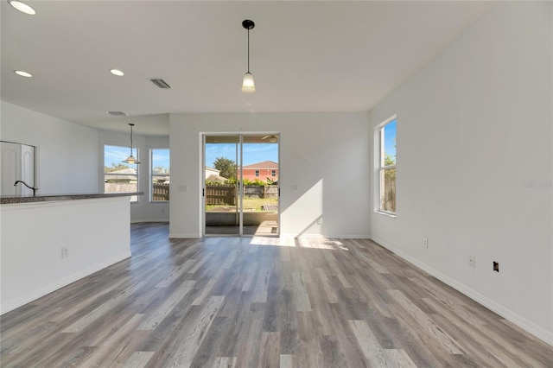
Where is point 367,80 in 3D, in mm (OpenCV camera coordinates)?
(1358, -1538, 3756)

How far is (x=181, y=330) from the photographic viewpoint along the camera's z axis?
6.39ft

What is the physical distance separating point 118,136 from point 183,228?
405cm

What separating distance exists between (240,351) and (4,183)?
19.8 ft

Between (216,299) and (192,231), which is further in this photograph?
(192,231)

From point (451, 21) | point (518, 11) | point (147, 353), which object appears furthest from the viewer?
point (451, 21)

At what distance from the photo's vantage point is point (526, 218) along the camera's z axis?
6.43ft

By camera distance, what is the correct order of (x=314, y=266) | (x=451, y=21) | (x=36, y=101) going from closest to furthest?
1. (x=451, y=21)
2. (x=314, y=266)
3. (x=36, y=101)

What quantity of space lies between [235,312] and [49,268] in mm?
2109

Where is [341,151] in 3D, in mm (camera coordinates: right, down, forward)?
(1390, -690, 5371)

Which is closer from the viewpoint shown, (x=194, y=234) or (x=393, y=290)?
(x=393, y=290)

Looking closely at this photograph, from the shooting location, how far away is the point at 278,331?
6.36 ft

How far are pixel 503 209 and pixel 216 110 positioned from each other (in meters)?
4.78

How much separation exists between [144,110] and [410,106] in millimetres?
4974

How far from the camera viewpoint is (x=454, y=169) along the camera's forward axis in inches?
109

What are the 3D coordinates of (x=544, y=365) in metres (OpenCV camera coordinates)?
(1.66, 1.12, 1.56)

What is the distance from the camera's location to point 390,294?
259 cm

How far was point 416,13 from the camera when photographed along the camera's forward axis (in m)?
2.29

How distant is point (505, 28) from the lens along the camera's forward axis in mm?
2143

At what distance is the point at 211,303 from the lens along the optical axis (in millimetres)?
2396

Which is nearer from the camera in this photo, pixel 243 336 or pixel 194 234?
pixel 243 336

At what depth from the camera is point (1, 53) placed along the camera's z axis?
9.68 feet

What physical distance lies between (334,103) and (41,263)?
4774 millimetres
